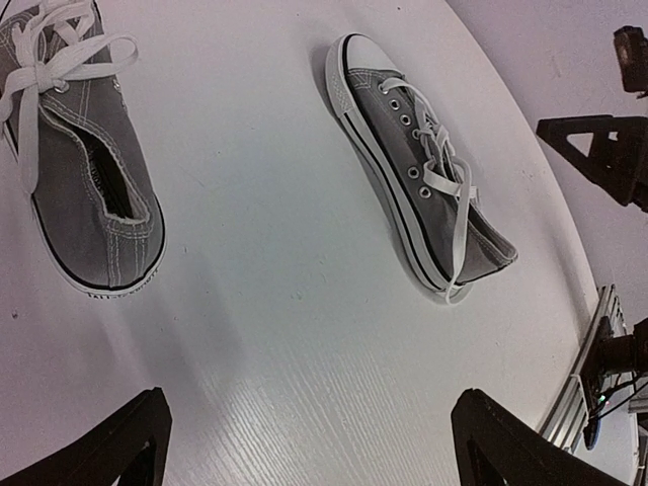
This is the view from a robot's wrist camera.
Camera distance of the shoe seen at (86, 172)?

13.7 centimeters or so.

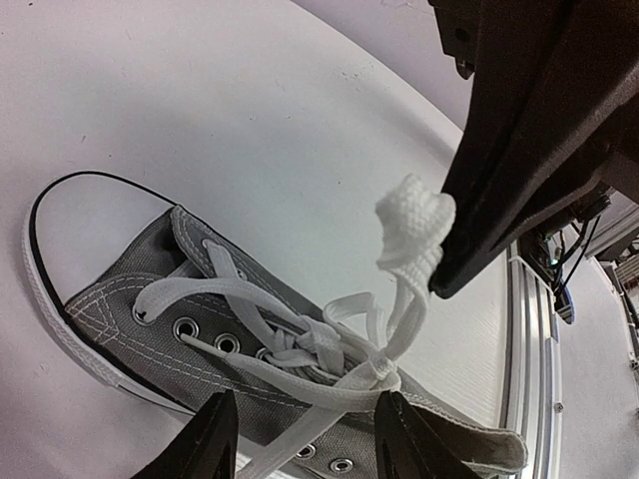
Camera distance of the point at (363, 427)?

11.6 centimeters or so.

